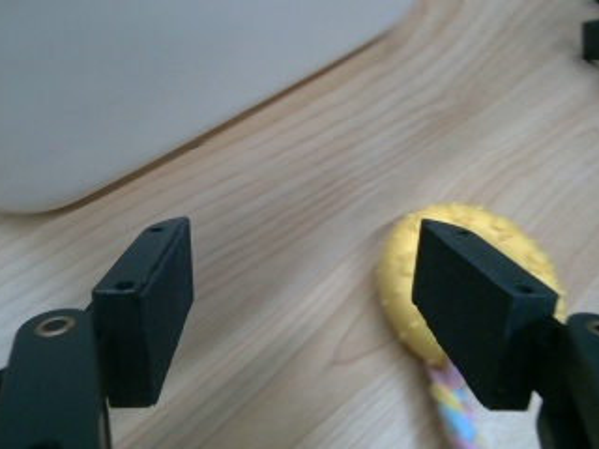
For this image, is the camera closer to the spot at pixel [528, 188] or not, when compared with the spot at pixel [21, 262]?
(a) No
(b) Yes

a

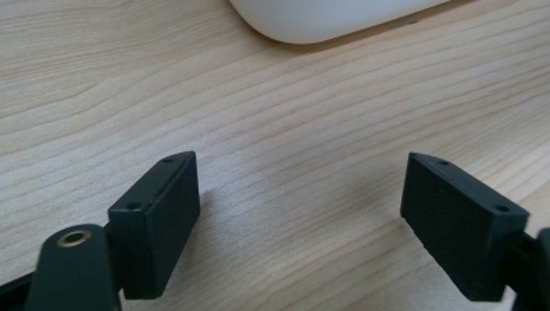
For this image, is the camera closer to the spot at pixel [285, 27] or not, when compared with the spot at pixel [456, 170]?
(a) Yes
(b) No

b

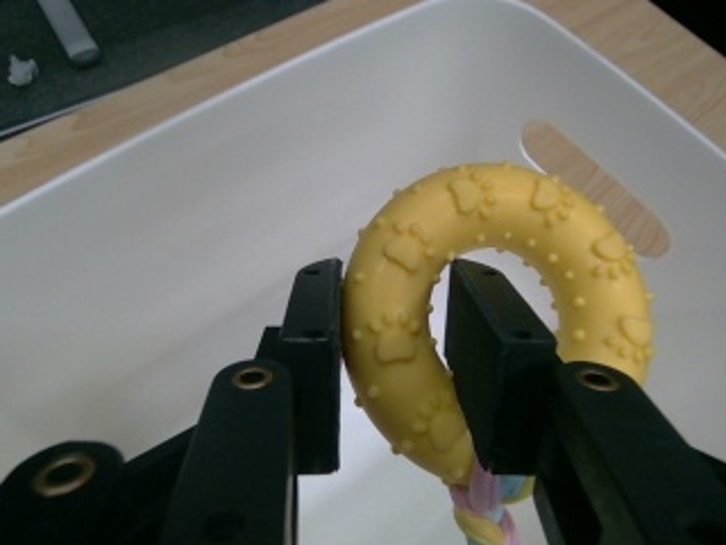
For this image, is the camera closer to the spot at pixel [466, 346] or not, when compared with the spot at pixel [14, 157]?
(a) No
(b) Yes

b

